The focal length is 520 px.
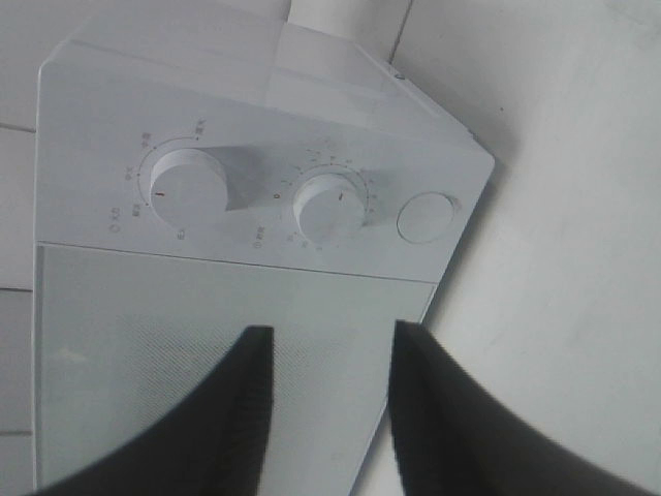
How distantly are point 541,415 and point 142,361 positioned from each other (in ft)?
0.756

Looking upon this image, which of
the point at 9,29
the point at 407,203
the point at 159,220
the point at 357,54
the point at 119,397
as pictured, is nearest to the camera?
the point at 159,220

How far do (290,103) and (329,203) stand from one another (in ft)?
0.183

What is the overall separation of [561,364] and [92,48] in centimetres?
27.5

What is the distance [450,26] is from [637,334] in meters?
0.284

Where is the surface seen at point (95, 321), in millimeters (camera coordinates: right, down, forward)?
(-134, 54, 297)

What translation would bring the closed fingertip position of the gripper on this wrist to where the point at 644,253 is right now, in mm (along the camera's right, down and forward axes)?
(131, -20, 98)

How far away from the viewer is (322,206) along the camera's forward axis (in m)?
0.269

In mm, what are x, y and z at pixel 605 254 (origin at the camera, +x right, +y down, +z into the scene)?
(126, 12, 238)

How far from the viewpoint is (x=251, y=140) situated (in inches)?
10.20

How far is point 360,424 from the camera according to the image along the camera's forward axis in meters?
0.399

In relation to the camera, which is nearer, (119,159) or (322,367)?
(119,159)

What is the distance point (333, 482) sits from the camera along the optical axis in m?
0.431

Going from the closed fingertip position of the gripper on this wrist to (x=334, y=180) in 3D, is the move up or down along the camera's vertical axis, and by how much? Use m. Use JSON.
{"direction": "up", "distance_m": 0.056}

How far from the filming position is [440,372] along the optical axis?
0.305 ft

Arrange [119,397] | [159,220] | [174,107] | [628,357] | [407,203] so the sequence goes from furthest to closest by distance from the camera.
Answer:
[119,397] → [407,203] → [159,220] → [174,107] → [628,357]

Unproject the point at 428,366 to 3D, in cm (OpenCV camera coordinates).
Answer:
(1.8, 2.6, 9.5)

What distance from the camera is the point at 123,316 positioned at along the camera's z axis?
0.300m

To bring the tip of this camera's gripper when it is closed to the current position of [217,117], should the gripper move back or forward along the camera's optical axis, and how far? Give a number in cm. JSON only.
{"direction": "forward", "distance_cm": 13.0}

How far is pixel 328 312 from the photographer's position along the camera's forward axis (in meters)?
0.332

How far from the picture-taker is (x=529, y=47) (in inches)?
12.33

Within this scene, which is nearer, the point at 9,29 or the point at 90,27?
the point at 90,27

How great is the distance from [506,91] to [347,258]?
14.7cm

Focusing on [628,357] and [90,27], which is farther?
[90,27]

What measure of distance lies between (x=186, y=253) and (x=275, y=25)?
284 mm

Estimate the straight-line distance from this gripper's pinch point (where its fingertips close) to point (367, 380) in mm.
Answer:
268

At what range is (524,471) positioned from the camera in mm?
64
